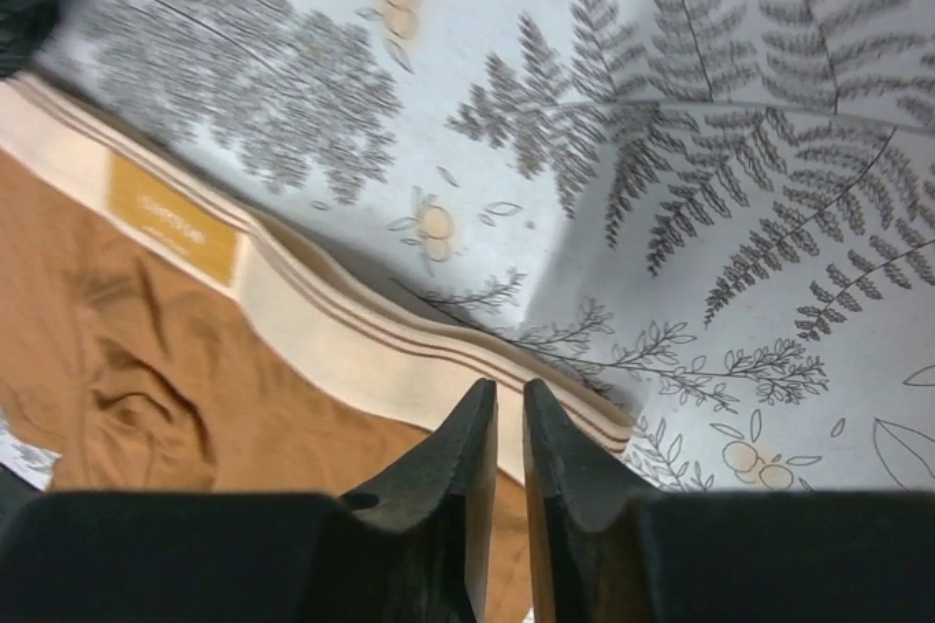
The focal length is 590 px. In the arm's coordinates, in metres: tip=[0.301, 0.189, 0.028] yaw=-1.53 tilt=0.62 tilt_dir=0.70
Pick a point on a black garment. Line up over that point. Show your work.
Black garment: pixel (8, 11)
Spot straight below the gripper: (544, 351)
Error right in the picture ≈ -0.147 m
Error up in the picture ≈ 0.092 m
Picture right, in the arm's axes = (cos(yaw), sin(yaw)) = (cos(-1.53), sin(-1.53)) = (0.041, -0.999)
Picture up, in the arm's axes = (-sin(yaw), cos(yaw)) = (0.999, 0.041)
Move = error right × picture right + error up × picture up = -0.147 × (0.041, -0.999) + 0.092 × (0.999, 0.041) = (0.086, 0.151) m
Goal = tip + move = (0.301, 0.189) + (0.086, 0.151) = (0.387, 0.340) m
Distance to move = √(0.086² + 0.151²) = 0.174 m
Lined up before the move (within 0.02 m)? 0.174 ≥ 0.02, so no
